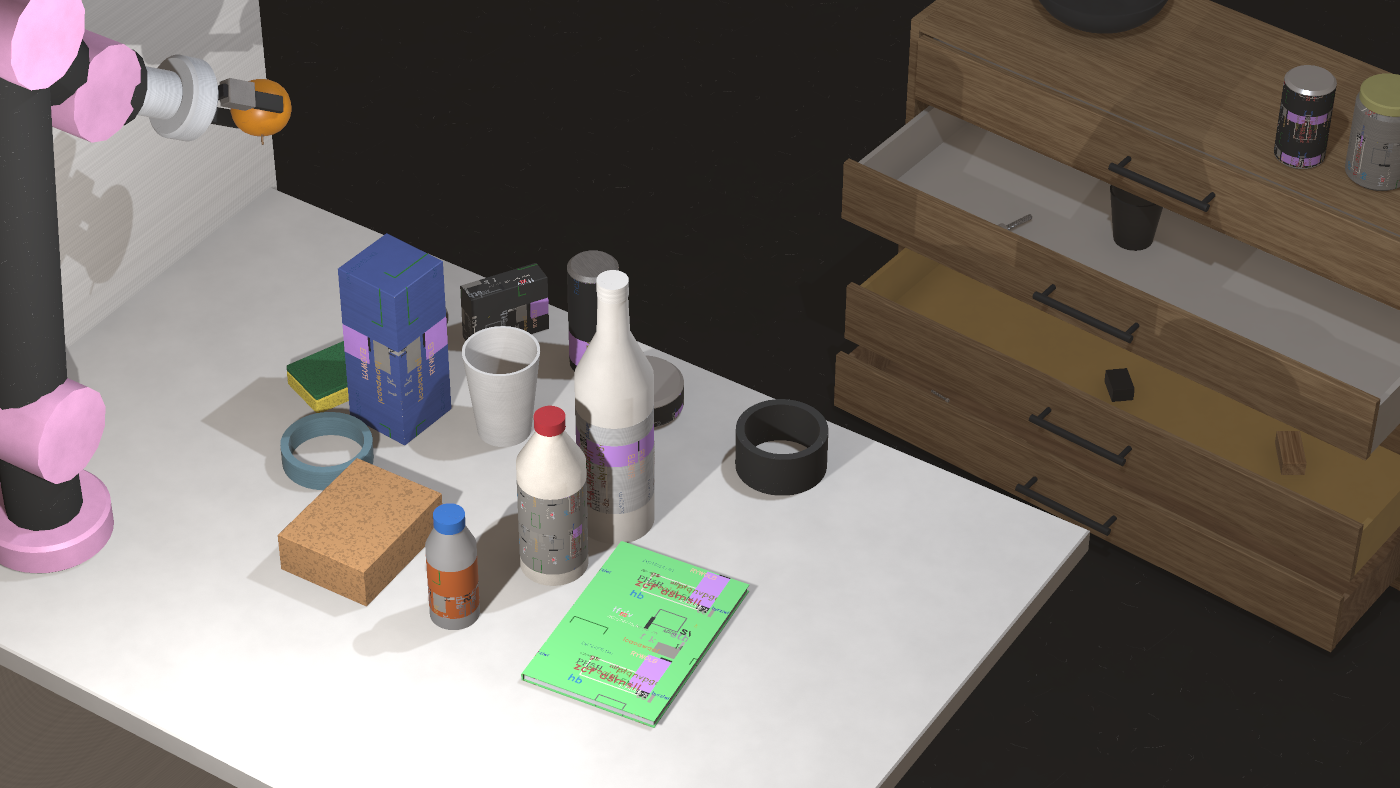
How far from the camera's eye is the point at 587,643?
10.136 ft

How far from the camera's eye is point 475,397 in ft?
10.77

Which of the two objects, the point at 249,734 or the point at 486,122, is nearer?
the point at 249,734

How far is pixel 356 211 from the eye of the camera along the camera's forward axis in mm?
5077

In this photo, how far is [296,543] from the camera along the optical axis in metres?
3.14

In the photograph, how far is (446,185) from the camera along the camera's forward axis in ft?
16.83

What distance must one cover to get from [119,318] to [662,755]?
862mm

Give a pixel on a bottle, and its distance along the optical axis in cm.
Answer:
[616,421], 310.6 cm

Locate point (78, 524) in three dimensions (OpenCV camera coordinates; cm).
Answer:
(-60.5, 12.7, 317.5)

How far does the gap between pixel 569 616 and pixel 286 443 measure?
37.3cm

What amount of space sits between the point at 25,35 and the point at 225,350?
66.8cm

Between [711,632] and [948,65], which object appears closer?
[711,632]

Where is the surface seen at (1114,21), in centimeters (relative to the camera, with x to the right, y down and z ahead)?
(55.5, -49.9, 436.5)

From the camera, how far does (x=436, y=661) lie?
308.3 cm

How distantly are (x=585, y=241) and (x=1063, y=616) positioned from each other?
3.474 ft

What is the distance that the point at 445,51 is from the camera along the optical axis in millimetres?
5413

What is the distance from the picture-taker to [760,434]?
331.5 cm

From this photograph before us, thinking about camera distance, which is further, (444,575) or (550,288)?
(550,288)
